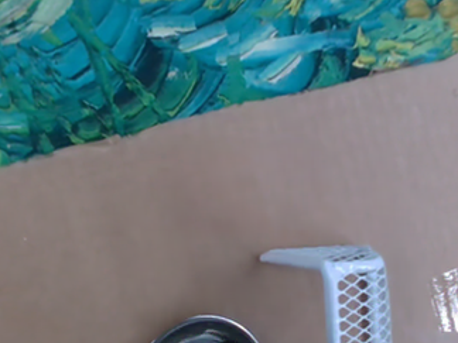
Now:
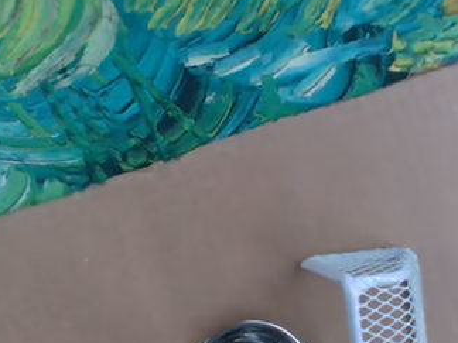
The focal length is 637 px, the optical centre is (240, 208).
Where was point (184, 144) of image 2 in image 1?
[142, 120]
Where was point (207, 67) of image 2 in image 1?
[171, 39]
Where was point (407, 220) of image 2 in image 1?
[366, 219]
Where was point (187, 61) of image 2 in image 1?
[150, 31]
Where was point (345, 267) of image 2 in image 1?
[318, 255]
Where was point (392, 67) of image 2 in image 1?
[355, 62]
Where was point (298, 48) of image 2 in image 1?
[266, 32]
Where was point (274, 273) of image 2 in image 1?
[232, 265]
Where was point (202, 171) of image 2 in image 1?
[161, 150]
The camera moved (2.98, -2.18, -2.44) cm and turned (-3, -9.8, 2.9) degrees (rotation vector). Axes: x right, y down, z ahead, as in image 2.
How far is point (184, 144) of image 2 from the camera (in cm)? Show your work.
In image 1: (142, 120)
Lens distortion: small
With the camera's turn undone = (142, 120) rotated by (3, 9.8, -2.9) degrees = (246, 89)
Shift in x = 246 − 184 = 62 px
Pixels from centre = 246 − 240 = 6 px
Depth = (focal length × move right − pixels from centre × move ahead) / shift = (637 × 2.98 − 6 × (-2.44)) / 62 = (1898.26 − (-14.64)) / 62 = 1912.9 / 62 = 30.9 cm
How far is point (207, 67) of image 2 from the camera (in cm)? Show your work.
In image 1: (171, 39)
Lens distortion: small
With the camera's turn undone = (171, 39) rotated by (3, 9.8, -2.9) degrees = (271, 5)
Shift in x = 271 − 207 = 64 px
Pixels from centre = 271 − 240 = 31 px
Depth = (focal length × move right − pixels from centre × move ahead) / shift = (637 × 2.98 − 31 × (-2.44)) / 64 = (1898.26 − (-75.64)) / 64 = 1973.9 / 64 = 30.8 cm
